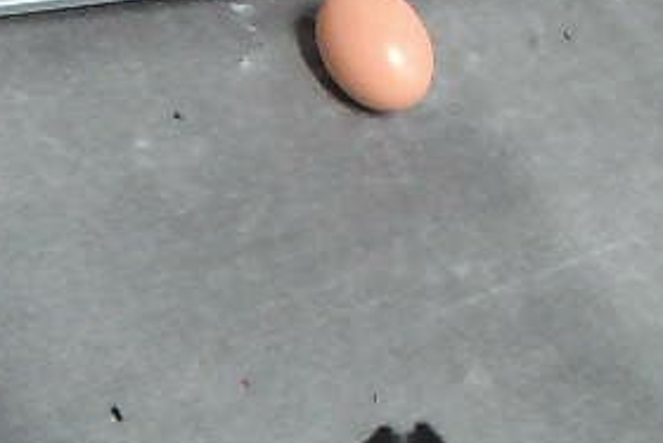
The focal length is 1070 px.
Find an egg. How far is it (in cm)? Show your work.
Position in the image: (370, 29)
Endpoints: (318, 46), (432, 46)
Size in the image = 432 - 318 = 114 px
Actual size ≈ 4.6 cm
Depth = focal length * actual size / size in the image = 1070 * 4.6 / 114 = 43.2 cm
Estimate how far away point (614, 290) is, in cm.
45.0
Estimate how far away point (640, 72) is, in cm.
54.7
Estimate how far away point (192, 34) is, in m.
0.43
